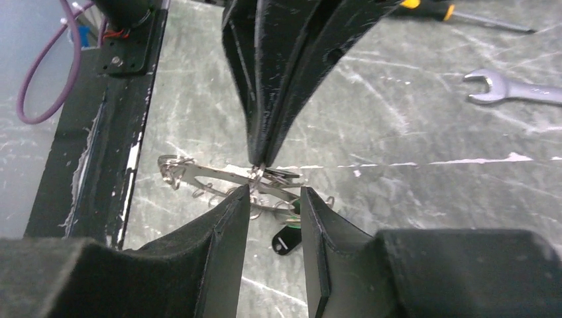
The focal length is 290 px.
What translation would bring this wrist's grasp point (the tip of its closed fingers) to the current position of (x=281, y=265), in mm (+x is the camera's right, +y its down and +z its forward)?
(2, 88, 135)

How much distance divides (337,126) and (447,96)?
130 millimetres

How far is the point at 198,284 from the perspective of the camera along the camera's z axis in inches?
2.50

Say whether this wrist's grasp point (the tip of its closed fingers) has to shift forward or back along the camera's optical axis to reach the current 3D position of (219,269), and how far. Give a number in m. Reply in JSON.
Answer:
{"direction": "back", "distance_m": 0.068}

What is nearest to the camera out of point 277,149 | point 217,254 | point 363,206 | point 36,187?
point 217,254

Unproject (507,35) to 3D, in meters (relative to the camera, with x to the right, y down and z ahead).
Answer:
(0.268, -0.148, 0.345)

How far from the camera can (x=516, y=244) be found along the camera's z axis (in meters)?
0.03

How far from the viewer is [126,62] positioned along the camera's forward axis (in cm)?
38.7

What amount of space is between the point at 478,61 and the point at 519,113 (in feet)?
0.25

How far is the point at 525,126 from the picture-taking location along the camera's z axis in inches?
11.98

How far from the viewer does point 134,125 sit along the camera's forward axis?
361 millimetres

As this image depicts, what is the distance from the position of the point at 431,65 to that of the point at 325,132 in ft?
0.51

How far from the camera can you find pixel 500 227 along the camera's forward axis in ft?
0.90

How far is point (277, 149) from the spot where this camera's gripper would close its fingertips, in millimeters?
27

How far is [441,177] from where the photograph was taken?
29.6cm

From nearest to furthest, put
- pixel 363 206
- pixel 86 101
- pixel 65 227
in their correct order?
pixel 363 206
pixel 65 227
pixel 86 101

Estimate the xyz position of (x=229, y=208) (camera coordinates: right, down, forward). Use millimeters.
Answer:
(-21, 19, 109)

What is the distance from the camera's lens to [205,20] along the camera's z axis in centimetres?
41.2

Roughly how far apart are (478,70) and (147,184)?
402 millimetres

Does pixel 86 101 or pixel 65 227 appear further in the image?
pixel 86 101

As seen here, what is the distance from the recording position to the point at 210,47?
39.2 cm

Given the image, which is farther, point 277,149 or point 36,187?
point 36,187

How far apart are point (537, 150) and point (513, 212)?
75 mm

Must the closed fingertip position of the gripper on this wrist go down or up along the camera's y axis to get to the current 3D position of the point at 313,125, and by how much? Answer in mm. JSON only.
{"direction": "up", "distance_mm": 56}

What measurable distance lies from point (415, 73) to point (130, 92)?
36.3 cm

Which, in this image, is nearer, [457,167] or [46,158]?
[457,167]

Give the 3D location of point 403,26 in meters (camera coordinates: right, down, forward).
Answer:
(0.151, -0.169, 0.367)
